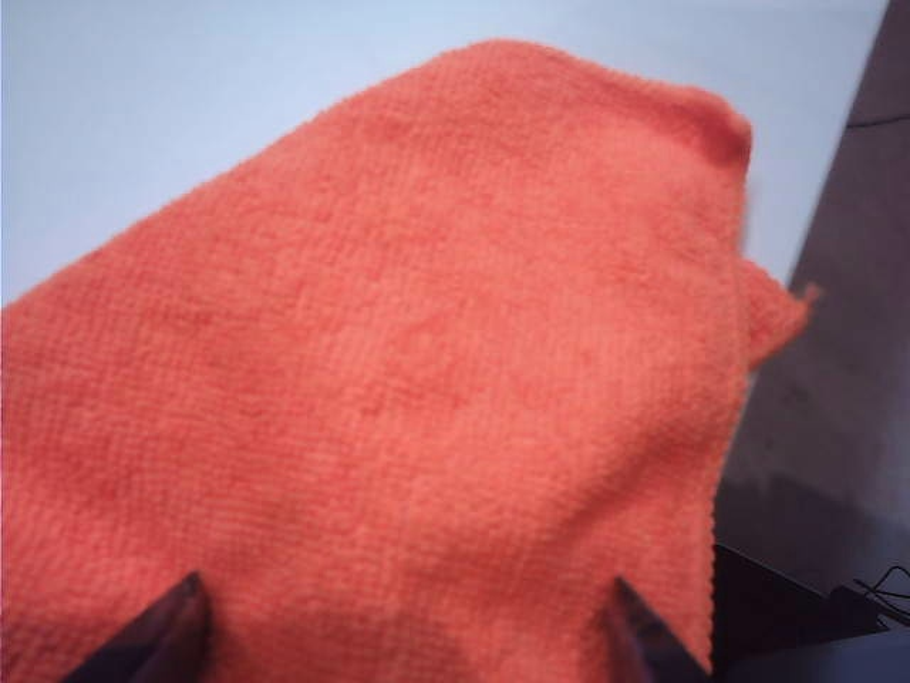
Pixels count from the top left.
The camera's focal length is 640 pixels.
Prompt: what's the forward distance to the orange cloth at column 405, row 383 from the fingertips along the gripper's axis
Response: 24 millimetres

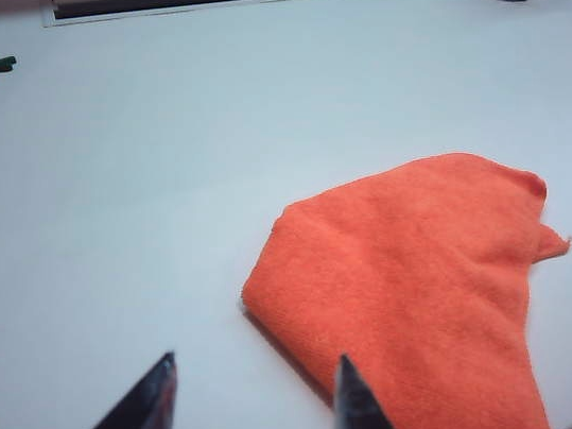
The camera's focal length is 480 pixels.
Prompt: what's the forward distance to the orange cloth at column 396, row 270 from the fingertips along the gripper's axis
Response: 140 millimetres

